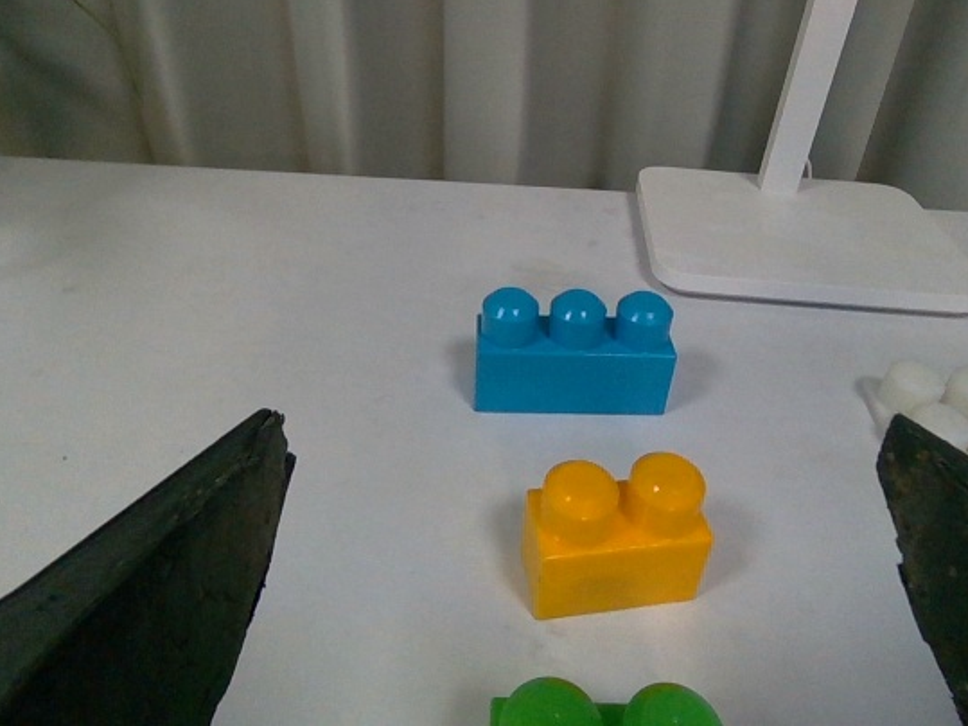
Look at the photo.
Counting only the direction the gripper points, the blue brick at (573, 354) is ahead of the jaw tips by 202 millimeters.
